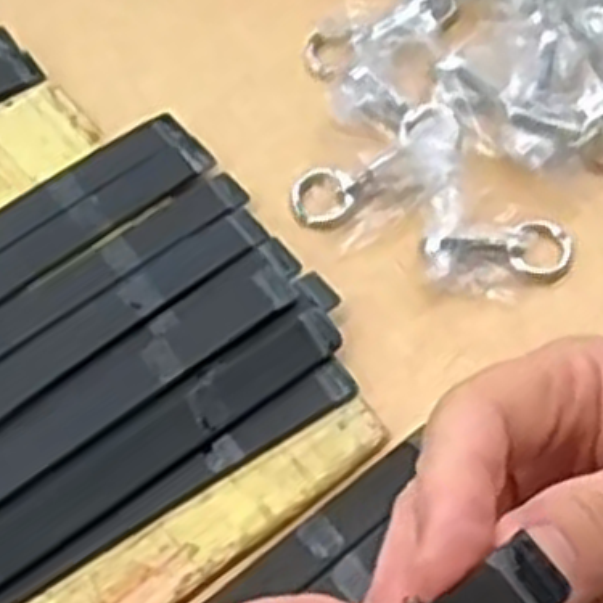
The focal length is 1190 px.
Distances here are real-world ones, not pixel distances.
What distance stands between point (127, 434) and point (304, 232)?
0.097 metres

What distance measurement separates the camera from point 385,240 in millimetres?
400

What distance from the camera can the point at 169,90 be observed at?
0.440 meters

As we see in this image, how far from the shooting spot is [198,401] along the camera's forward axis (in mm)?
358

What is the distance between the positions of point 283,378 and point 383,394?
0.033 meters

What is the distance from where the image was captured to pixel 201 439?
35.4cm

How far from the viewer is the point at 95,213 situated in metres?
0.400

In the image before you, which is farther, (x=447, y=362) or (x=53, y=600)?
(x=447, y=362)

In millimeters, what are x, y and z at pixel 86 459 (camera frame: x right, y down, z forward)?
(-65, 47, 357)

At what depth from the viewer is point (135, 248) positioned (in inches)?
15.38

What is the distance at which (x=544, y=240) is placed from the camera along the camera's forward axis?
1.302ft

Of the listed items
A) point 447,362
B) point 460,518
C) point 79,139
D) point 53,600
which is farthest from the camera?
point 79,139

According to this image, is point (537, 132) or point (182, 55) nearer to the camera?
point (537, 132)

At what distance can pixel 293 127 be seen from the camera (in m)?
0.429

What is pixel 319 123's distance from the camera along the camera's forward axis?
0.427m

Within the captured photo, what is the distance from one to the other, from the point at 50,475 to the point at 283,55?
182mm

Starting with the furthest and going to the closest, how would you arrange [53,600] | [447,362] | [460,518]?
1. [447,362]
2. [53,600]
3. [460,518]

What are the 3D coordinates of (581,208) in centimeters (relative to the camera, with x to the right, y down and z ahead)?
(9.5, -3.2, 40.5)

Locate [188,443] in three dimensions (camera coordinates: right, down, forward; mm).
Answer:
(-34, 42, 354)

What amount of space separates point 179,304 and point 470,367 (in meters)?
0.094

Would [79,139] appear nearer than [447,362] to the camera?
No

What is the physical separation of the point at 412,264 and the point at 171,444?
10.2 cm

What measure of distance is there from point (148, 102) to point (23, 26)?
0.200 feet
